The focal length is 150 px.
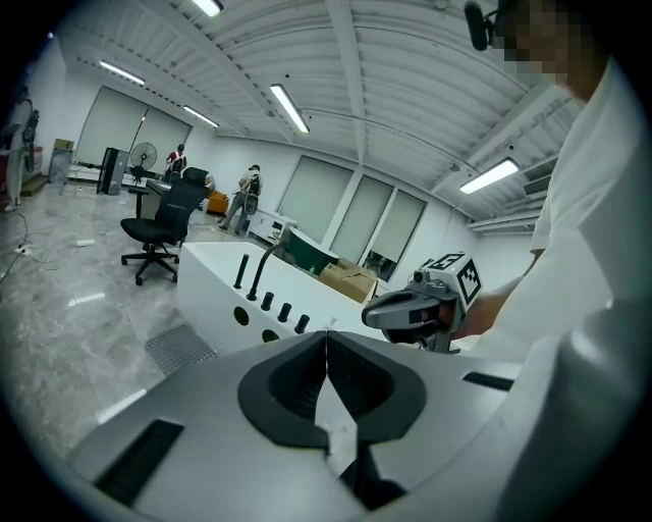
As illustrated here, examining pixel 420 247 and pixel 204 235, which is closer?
pixel 204 235

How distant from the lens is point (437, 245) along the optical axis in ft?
9.696

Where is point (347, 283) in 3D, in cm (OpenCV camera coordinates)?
(31.9, 34.2, 207.2)

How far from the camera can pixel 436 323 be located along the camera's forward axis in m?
0.180

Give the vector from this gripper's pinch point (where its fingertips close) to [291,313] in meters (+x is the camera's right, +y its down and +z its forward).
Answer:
(-0.180, 0.235, 0.668)

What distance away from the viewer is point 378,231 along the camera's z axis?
328.0 cm

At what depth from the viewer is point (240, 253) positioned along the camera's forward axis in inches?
45.01

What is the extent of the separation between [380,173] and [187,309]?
12.993 feet

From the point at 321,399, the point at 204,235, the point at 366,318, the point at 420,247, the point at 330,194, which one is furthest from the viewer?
the point at 330,194

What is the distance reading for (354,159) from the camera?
10.092 feet

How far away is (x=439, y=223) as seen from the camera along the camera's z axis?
9.532 feet

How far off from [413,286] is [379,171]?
3.747 m

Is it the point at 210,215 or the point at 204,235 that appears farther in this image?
the point at 210,215

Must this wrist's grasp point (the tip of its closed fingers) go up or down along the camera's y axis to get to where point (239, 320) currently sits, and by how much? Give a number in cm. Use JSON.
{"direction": "down", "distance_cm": 26.3}

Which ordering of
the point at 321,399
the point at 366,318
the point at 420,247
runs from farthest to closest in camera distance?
the point at 420,247
the point at 321,399
the point at 366,318

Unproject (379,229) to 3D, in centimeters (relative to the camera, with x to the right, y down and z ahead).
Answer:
(121.4, -64.2, 326.9)

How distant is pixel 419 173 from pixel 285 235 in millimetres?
3138

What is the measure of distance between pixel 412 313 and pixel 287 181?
4264 millimetres

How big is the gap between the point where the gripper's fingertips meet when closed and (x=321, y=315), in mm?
838

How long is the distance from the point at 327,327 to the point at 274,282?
556mm

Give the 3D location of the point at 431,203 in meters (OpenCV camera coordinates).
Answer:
(2.370, -1.233, 2.917)

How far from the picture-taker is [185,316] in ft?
2.897

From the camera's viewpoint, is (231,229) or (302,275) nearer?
(302,275)

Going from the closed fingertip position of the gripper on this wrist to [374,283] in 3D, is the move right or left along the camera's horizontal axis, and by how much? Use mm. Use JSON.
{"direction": "right", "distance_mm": 668}

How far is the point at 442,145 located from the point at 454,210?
179.2 cm

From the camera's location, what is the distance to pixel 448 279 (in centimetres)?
17.2

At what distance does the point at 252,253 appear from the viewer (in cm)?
124.2
